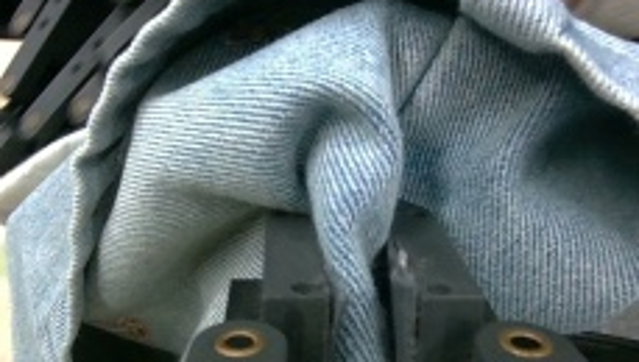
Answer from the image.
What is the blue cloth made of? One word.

Denim

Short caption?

Gripper pinching light blue fabric

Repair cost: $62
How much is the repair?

The repair costs $62.

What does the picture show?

A black gripper holds a fold of light blue denim between its jaws, seen up close.

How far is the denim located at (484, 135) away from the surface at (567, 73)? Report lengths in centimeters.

Roughly 1.6 cm in a straight line.

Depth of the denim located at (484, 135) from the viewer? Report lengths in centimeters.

10.2 cm.

